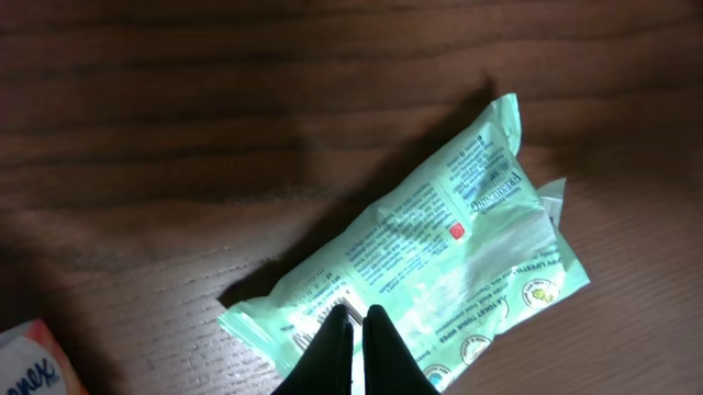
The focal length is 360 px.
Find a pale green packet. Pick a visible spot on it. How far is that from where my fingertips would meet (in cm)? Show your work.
Where the fingertips would meet: at (350, 324), depth ≈ 9.5 cm
Pale green packet: at (431, 254), depth ≈ 12.9 cm
Forward = object depth − fingertip depth = 12.9 − 9.5 = 3.4 cm
Right of the fingertips ≈ 2.9 cm
Down from the fingertips ≈ -1.3 cm
Straight-line distance = √(forward² + right² + down²) = √(3.4² + 2.9² + (-1.3)²) = 4.7 cm
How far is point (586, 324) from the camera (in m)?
0.191
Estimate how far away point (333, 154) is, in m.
0.132
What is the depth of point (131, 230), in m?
0.117
